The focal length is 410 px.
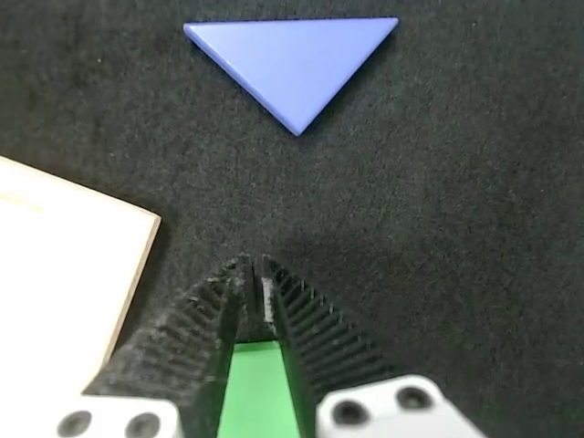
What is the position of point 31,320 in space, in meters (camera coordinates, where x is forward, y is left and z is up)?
(0.132, 0.081, -0.034)

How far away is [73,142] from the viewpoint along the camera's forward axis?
133mm

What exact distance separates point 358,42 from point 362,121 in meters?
0.03

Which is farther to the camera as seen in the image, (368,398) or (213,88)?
(213,88)

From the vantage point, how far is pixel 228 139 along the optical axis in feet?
0.45

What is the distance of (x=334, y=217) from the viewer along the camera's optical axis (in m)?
0.14

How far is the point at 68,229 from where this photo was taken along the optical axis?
131 mm

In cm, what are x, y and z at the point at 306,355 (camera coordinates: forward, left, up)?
(9.0, -0.4, -3.1)

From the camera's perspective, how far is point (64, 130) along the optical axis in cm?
13.3

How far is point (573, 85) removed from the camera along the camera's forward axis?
146 millimetres

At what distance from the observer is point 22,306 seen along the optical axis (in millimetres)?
132

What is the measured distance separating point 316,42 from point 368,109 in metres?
0.03

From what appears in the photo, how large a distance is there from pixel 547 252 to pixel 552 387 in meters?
0.05

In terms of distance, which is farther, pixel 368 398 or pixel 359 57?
pixel 359 57

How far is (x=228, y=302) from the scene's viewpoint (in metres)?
0.11

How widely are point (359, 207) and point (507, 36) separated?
3.05 inches

